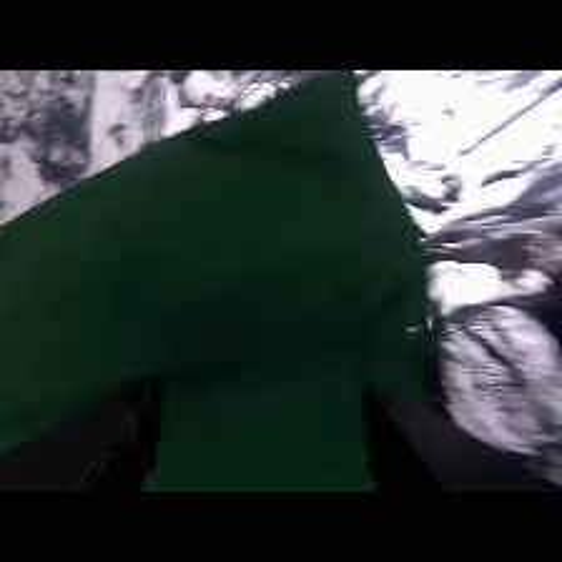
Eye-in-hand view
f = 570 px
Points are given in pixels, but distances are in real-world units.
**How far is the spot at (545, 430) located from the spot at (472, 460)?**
Around 8.2in.

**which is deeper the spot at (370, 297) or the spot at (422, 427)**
Looks like the spot at (370, 297).

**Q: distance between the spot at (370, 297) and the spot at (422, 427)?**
About 7.1in, straight-line.

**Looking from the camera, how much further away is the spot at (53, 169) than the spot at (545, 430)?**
Depth difference is 3.7in.

